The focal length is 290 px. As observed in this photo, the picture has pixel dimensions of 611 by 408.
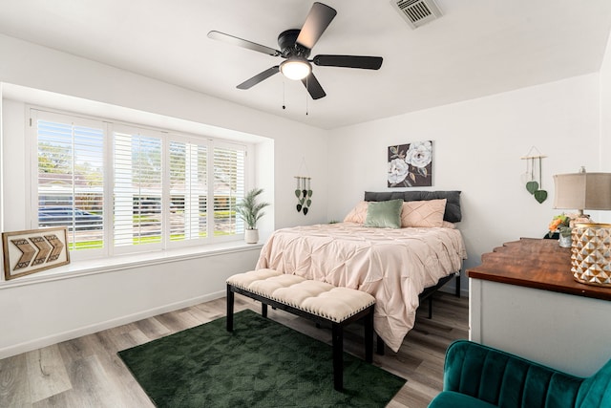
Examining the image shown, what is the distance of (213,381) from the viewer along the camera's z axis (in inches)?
75.6

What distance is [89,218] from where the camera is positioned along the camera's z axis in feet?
9.84

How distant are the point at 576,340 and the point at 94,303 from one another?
3.40 metres

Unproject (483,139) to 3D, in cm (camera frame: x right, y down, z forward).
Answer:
(222, -81, 356)

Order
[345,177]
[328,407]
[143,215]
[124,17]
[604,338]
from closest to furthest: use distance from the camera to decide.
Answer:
[604,338]
[328,407]
[124,17]
[143,215]
[345,177]

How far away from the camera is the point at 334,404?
1698 mm

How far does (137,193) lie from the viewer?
3338mm

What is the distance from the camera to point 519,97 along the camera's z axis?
329 cm

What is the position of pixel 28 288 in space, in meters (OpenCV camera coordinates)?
(-2.26, 0.68, 2.33)

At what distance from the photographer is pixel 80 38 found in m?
2.27

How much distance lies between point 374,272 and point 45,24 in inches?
121

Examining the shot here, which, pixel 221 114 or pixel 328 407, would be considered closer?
pixel 328 407

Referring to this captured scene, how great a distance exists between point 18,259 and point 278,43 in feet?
9.08

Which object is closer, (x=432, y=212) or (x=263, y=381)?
(x=263, y=381)

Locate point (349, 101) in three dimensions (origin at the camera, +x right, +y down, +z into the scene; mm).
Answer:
(575, -1324, 3701)

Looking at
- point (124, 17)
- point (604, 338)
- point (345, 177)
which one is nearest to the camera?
point (604, 338)

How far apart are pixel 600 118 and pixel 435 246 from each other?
6.75ft

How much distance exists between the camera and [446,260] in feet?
9.48

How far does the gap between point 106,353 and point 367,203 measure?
342 centimetres

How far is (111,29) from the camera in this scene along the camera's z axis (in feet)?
7.06

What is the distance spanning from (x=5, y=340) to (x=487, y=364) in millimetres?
3266

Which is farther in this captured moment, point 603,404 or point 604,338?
point 604,338

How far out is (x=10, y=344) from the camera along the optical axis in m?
2.24
